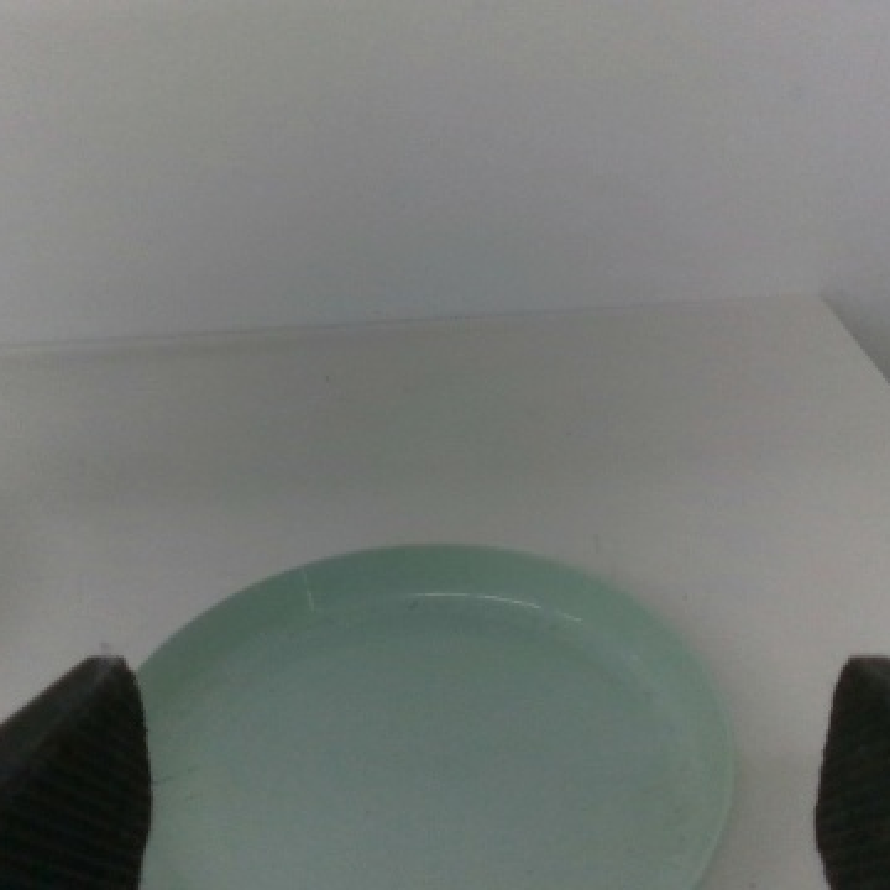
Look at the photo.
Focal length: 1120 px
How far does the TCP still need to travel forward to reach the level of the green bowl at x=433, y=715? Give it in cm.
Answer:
21.2 cm.
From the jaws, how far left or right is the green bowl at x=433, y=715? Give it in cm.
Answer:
0.5 cm to the left.
